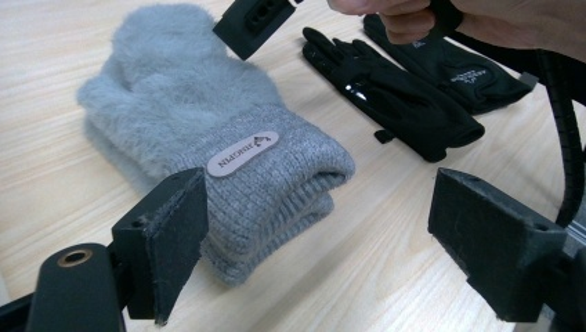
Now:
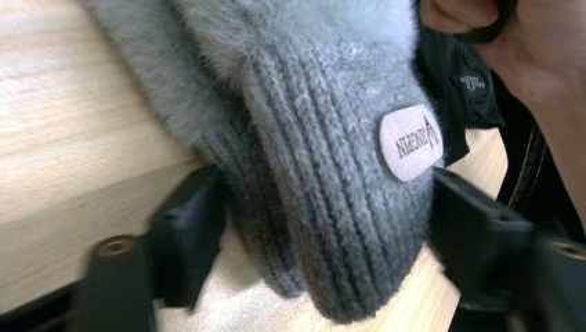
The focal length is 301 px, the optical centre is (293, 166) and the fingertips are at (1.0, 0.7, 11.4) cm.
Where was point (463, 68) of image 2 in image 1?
[451, 71]
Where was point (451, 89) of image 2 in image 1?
[441, 94]
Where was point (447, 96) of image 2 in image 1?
[435, 101]
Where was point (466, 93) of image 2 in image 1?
[466, 87]
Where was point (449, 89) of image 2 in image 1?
[439, 94]
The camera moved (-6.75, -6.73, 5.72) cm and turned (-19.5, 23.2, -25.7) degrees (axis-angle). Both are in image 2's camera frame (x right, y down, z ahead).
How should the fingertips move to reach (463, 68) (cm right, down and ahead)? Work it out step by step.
Match in image 1: (451, 71)
Lens distortion: small
Corrected for the turn = (451, 71) rotated by (19.5, -23.2, 25.7) degrees = (376, 24)
Parallax in x = 376 - 463 = -87 px
Pixels from centre = 376 - 293 = 83 px
Depth = (focal length × move right - pixels from centre × move ahead) / parallax = (301 × (-6.75) - 83 × 5.72) / (-87) = (-2031.75 - 474.76) / (-87) = -2506.51 / (-87) = 28.8 cm
Right of the camera ≈ 16.5 cm
Down from the camera ≈ -9.4 cm
Offset = (right, down, depth) - fingertips = (16.5, -9.4, 28.8) - (1.0, 0.7, 11.4) = (15.5, -10.1, 17.4) cm
Between the fingers? no
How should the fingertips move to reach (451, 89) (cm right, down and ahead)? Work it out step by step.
Match in image 1: (441, 94)
Lens distortion: small
Corrected for the turn = (441, 94) rotated by (19.5, -23.2, 25.7) degrees = (357, 40)
Parallax in x = 357 - 451 = -94 px
Pixels from centre = 357 - 293 = 64 px
Depth = (focal length × move right - pixels from centre × move ahead) / parallax = (301 × (-6.75) - 64 × 5.72) / (-94) = (-2031.75 - 366.08) / (-94) = -2397.83 / (-94) = 25.5 cm
Right of the camera = (x - centre x) × depth / focal length = (451 - 293) × 25.5 / 301 = 13.4 cm
Down from the camera = (y - centre y) × depth / focal length = (89 - 166) × 25.5 / 301 = -6.5 cm
Offset = (right, down, depth) - fingertips = (13.4, -6.5, 25.5) - (1.0, 0.7, 11.4) = (12.4, -7.2, 14.1) cm
Between the fingers? no
